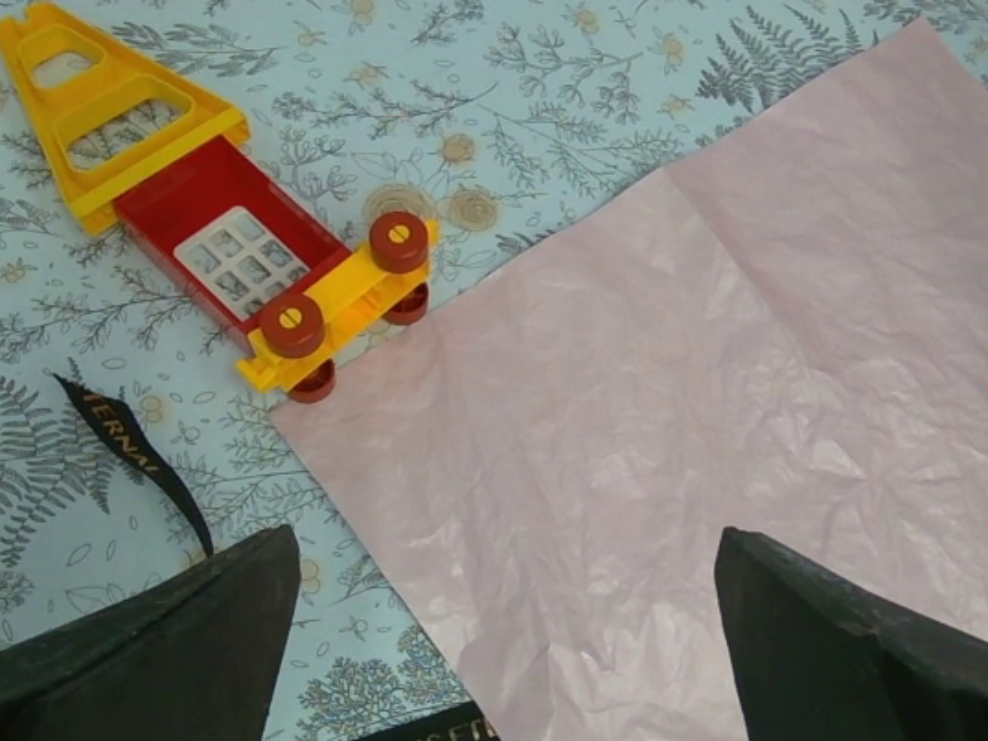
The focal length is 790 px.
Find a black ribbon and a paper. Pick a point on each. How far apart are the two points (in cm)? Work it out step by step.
Black ribbon: at (103, 412), depth ≈ 36.4 cm
Paper: at (841, 350), depth ≈ 46.3 cm
Difference across the image ≈ 38.4 cm
Depth difference = 46.3 − 36.4 = 9.9 cm
Total distance = √(difference across the image² + depth difference²) = √(38.4² + 9.9²) = 39.7 cm
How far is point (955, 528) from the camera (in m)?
0.447
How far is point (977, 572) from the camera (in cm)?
44.3
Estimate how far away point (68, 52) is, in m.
0.409
